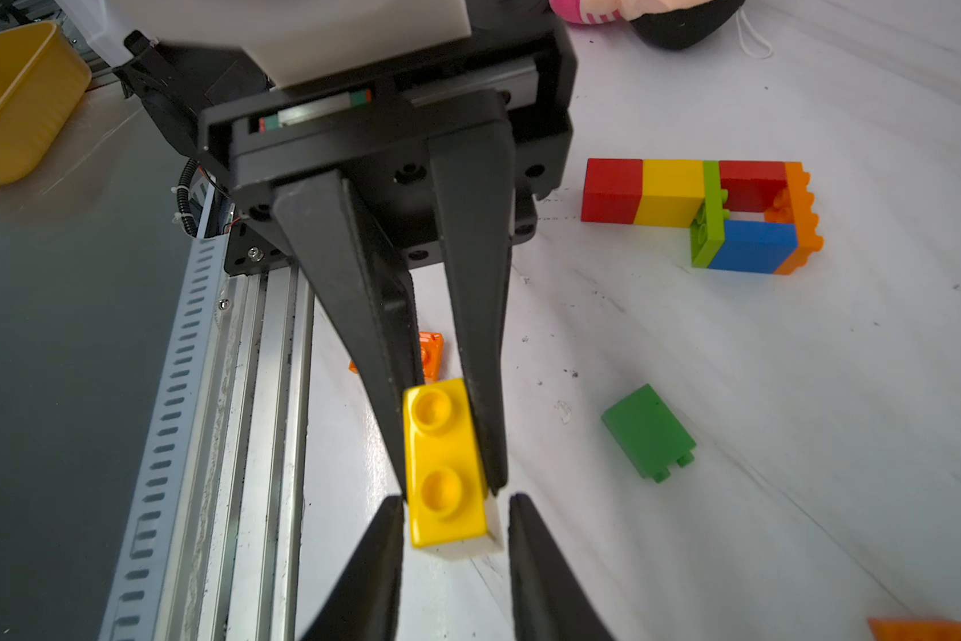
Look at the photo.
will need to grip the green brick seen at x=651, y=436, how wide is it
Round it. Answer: 3 centimeters
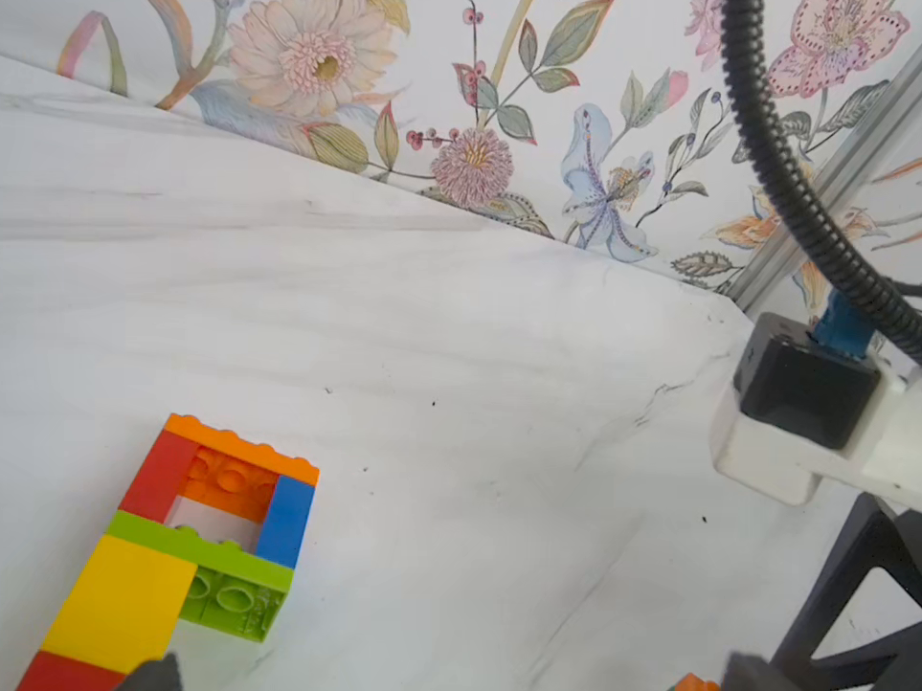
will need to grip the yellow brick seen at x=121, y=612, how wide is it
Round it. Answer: 3 centimeters
